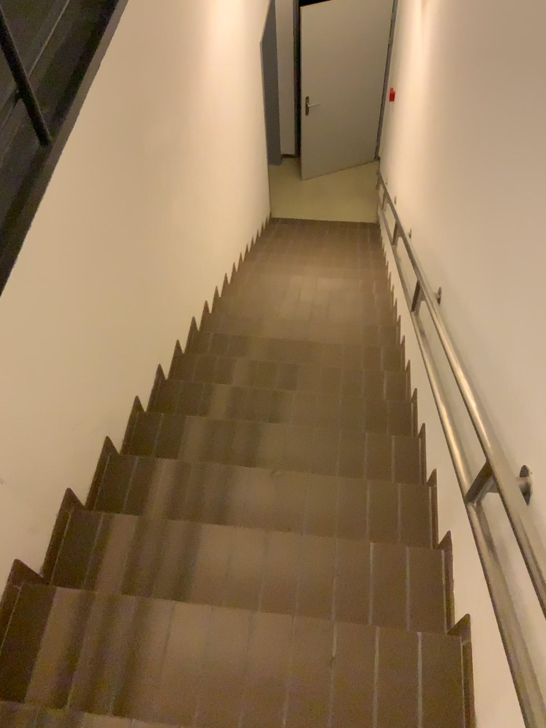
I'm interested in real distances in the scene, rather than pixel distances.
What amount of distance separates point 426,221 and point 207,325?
142 cm

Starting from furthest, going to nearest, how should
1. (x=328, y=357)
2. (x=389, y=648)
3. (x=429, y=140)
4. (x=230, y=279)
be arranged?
(x=230, y=279) > (x=328, y=357) > (x=429, y=140) > (x=389, y=648)

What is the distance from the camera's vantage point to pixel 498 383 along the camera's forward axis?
143cm

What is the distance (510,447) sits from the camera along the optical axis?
4.36ft

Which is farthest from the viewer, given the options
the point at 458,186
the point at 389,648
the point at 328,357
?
the point at 328,357

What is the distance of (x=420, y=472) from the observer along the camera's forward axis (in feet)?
7.41

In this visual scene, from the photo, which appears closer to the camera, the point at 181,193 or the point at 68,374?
the point at 68,374

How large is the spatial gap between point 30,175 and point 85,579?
115 centimetres

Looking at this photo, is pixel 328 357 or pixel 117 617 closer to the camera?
pixel 117 617

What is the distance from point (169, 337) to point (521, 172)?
2.05m

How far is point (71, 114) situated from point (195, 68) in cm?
161

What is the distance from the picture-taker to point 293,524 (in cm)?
203

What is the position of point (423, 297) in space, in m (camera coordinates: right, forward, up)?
(0.63, 2.57, 0.28)

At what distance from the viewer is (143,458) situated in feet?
7.67

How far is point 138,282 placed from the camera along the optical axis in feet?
8.23

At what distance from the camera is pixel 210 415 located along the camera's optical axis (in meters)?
2.69

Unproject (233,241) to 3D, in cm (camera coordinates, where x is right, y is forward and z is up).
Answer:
(-30, 460, 91)

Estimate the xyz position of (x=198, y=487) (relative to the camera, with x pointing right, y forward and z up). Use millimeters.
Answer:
(-268, 2231, -444)

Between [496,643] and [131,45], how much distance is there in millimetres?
2182

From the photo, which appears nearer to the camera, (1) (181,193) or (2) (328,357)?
(1) (181,193)

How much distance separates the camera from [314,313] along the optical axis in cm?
390

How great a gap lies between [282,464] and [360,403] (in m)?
0.60

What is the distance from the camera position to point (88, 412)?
2.05 meters
